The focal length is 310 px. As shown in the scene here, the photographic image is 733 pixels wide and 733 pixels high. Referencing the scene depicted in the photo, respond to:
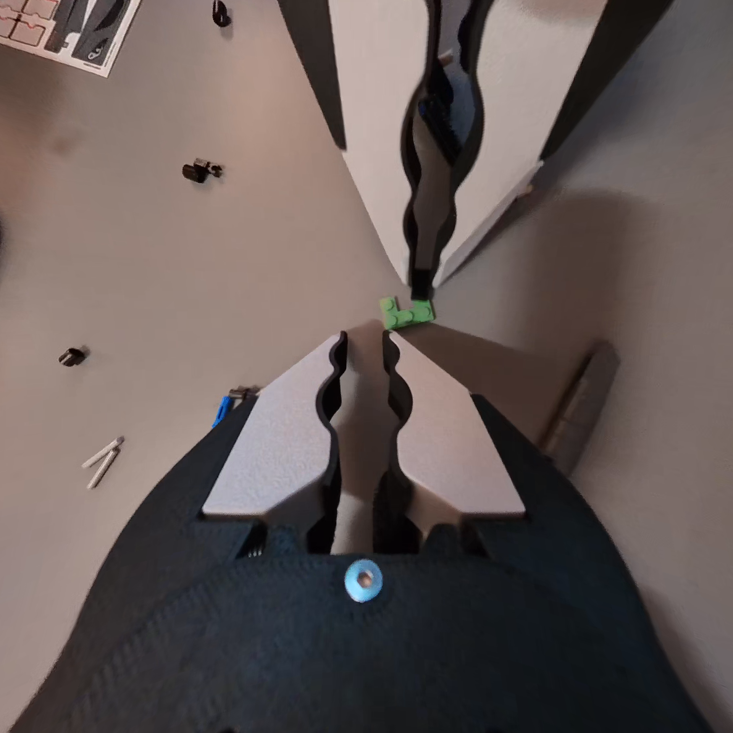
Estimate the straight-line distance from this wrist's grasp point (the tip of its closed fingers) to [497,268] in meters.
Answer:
0.07

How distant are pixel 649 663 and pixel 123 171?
0.902 ft

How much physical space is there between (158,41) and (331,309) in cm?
19.7

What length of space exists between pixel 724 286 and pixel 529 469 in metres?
0.15

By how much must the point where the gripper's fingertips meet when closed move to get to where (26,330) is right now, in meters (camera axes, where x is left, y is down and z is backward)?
(0.197, -0.006, -0.026)

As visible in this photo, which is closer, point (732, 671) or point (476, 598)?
point (476, 598)

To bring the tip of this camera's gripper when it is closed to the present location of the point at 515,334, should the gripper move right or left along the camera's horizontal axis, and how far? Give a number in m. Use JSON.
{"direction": "right", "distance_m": 0.071}

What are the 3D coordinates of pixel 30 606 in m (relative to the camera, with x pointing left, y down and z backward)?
(0.179, 0.127, -0.163)

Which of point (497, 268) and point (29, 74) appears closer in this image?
point (497, 268)

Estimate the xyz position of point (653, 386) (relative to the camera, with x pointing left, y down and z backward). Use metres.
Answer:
(-0.129, 0.009, -0.138)

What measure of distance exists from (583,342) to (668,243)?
0.06m

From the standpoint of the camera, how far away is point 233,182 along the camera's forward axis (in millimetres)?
171

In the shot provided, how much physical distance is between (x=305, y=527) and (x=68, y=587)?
18.5 cm

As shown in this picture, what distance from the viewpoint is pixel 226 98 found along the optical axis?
0.575 feet

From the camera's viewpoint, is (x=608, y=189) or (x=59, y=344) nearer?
(x=608, y=189)

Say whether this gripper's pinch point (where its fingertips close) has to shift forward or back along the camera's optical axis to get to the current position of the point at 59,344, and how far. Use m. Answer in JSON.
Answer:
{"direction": "forward", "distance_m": 0.023}

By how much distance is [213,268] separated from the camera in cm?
16.8

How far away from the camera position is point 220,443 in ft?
0.26

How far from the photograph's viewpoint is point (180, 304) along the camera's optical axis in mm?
169

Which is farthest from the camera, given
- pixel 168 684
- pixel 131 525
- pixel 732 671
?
pixel 732 671

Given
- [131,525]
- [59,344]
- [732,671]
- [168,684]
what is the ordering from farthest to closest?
[59,344]
[732,671]
[131,525]
[168,684]

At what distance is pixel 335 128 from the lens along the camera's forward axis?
0.316 ft

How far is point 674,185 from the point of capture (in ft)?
0.47

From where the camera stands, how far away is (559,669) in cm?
4.1

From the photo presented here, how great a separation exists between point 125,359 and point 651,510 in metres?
0.27

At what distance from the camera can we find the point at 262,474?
7.0cm

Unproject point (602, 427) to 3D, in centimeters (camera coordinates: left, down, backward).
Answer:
(-10.7, 2.7, -13.9)
